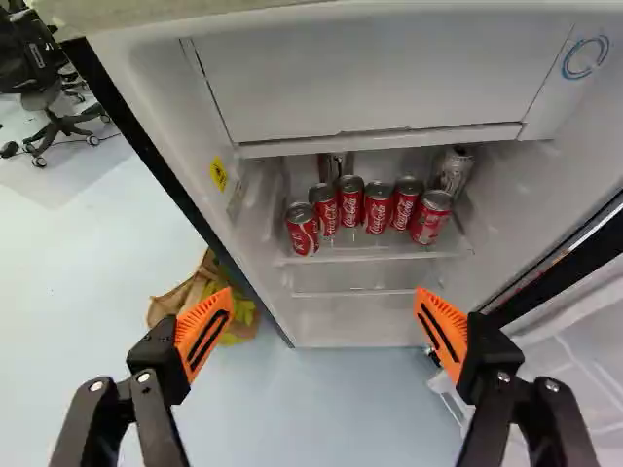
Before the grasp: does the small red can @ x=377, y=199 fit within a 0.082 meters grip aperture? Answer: Yes.
